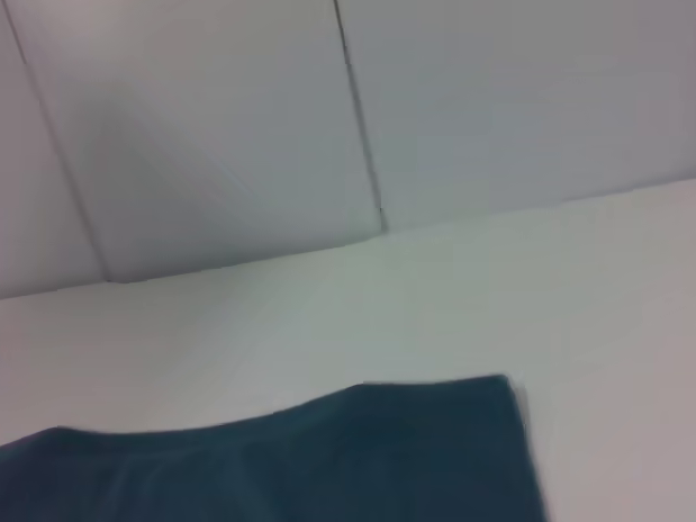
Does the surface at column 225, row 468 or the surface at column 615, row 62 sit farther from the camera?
The surface at column 615, row 62.
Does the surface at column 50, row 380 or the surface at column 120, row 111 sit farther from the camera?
The surface at column 120, row 111.
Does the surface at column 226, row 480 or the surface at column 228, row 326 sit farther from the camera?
The surface at column 228, row 326.
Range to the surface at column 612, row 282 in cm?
63.4 cm.
